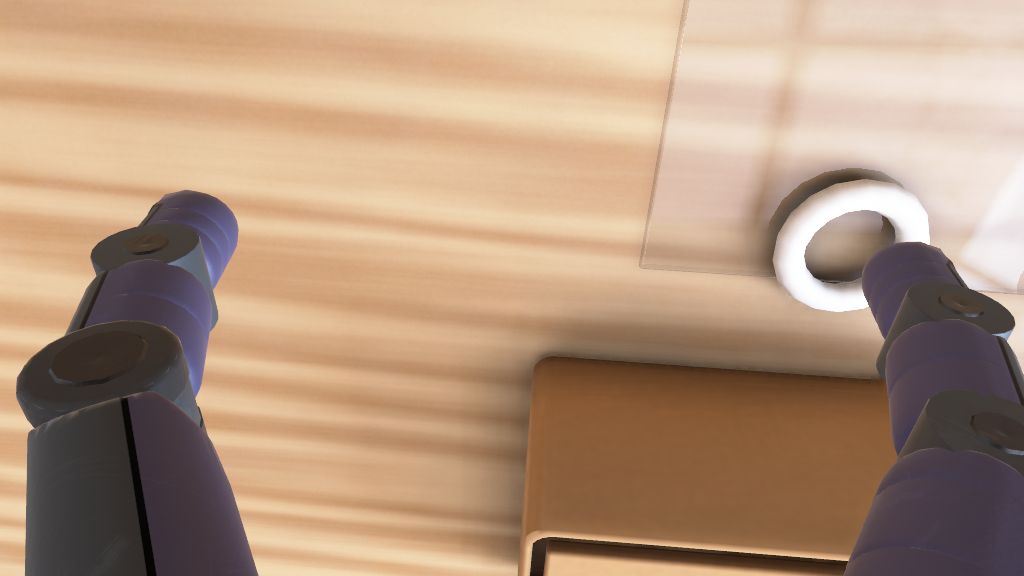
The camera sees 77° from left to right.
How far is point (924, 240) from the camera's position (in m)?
0.294

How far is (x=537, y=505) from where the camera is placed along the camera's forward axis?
0.275 metres

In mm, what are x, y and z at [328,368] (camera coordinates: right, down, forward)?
(-109, 48, 381)

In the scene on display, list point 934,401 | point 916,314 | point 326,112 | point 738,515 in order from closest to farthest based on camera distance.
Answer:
point 934,401, point 916,314, point 738,515, point 326,112

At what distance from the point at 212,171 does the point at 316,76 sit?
0.077 m

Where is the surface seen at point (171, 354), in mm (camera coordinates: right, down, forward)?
(-46, 9, 86)

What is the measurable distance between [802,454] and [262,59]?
31.0 centimetres

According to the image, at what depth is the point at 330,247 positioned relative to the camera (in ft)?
1.104

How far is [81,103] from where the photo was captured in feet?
0.996

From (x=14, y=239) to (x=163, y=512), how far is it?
1.213 feet

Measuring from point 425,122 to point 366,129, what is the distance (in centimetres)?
2.9

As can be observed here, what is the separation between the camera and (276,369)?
0.384m

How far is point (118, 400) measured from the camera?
77 millimetres

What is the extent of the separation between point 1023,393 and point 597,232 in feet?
0.778

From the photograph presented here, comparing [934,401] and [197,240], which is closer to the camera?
[934,401]

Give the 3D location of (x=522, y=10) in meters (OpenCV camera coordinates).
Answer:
(0.004, -0.117, 0.269)

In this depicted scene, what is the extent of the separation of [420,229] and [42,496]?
0.264 meters

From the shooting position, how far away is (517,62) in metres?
0.281

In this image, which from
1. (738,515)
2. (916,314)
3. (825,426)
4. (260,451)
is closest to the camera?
(916,314)

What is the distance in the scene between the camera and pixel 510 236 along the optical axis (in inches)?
12.85

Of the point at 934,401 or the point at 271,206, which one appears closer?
the point at 934,401

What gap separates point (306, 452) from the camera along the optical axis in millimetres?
420

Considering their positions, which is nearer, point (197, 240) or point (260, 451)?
point (197, 240)
